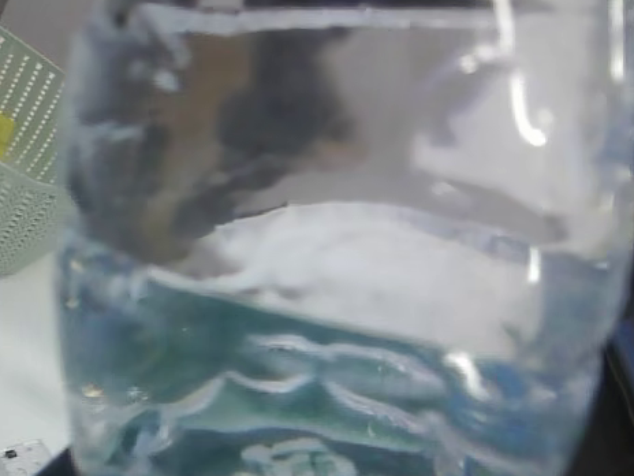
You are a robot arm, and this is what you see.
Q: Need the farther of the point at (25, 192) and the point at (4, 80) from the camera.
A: the point at (4, 80)
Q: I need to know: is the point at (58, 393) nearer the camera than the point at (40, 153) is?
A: yes
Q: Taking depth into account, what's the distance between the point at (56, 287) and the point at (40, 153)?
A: about 136 mm
